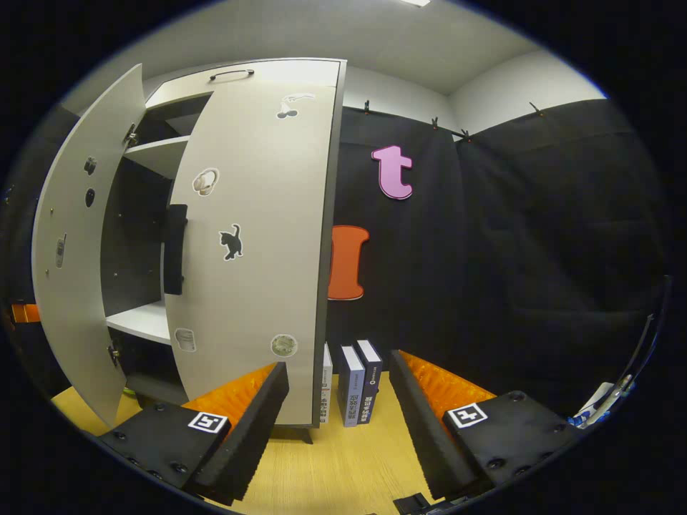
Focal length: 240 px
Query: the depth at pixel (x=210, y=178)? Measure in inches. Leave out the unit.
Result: 12.1
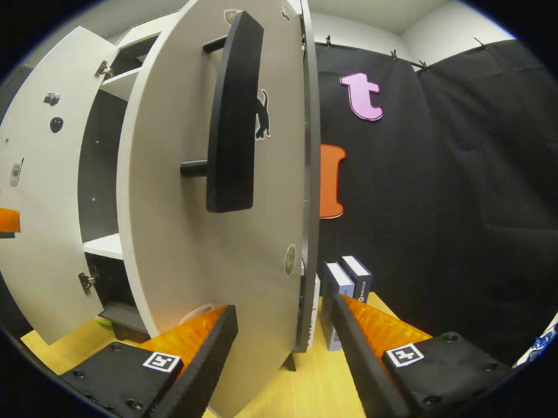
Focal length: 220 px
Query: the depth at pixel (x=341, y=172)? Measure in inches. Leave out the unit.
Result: 32.0
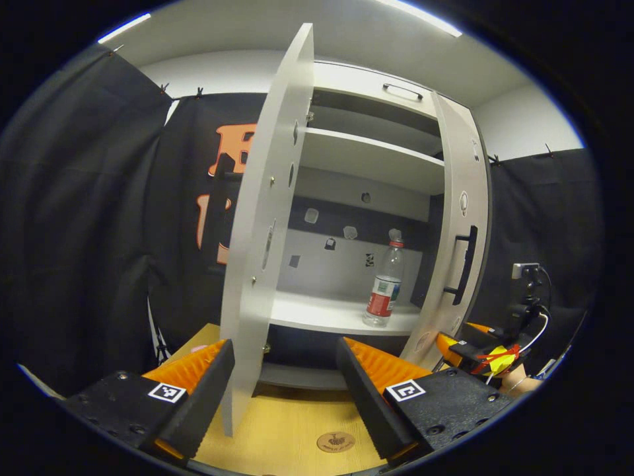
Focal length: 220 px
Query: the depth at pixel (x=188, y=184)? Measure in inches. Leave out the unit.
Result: 28.5
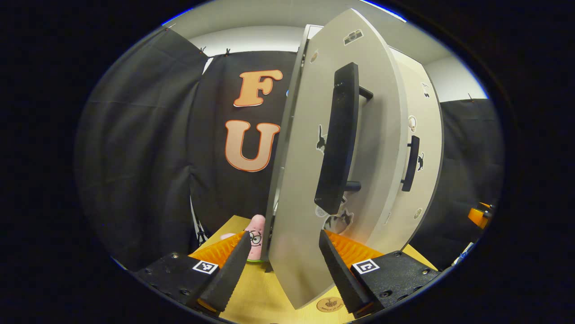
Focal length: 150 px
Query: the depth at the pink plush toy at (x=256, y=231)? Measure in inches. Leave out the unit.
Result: 16.6
